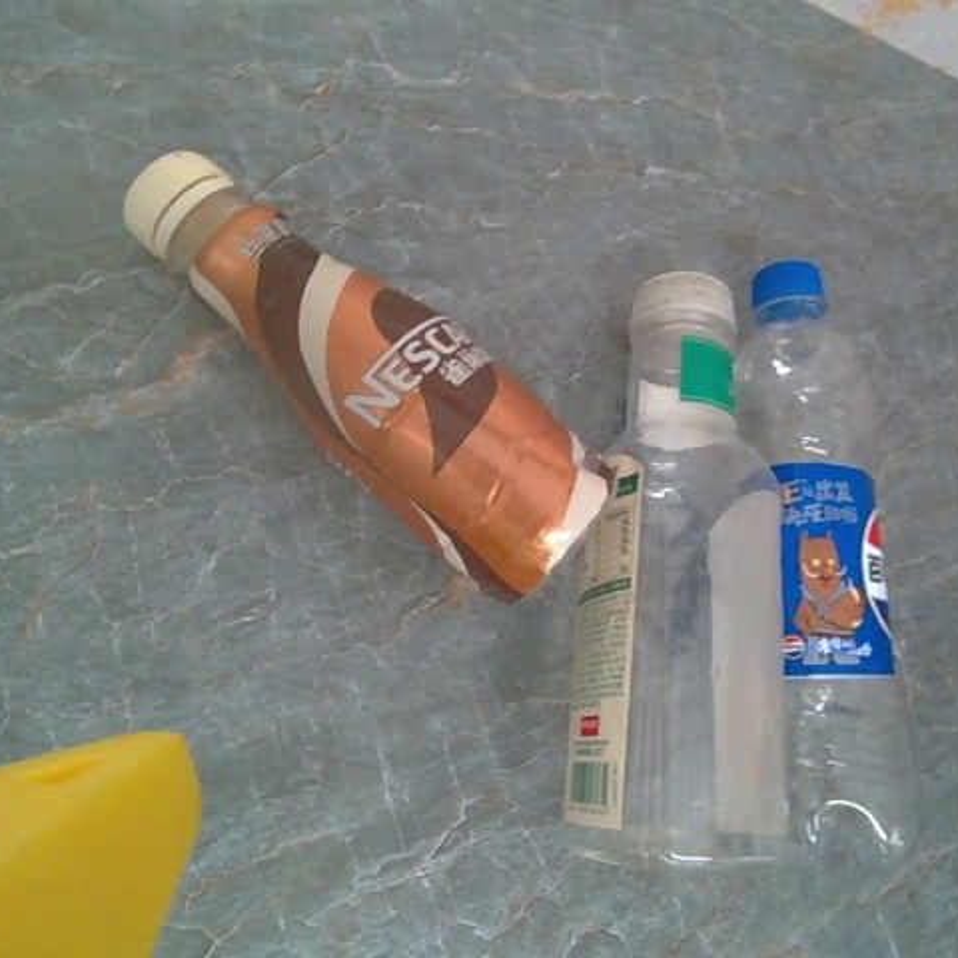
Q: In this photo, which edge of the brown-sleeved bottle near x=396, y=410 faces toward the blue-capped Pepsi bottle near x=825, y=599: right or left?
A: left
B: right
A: B
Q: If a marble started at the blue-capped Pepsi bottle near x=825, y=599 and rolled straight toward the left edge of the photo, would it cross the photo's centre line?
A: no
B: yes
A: B
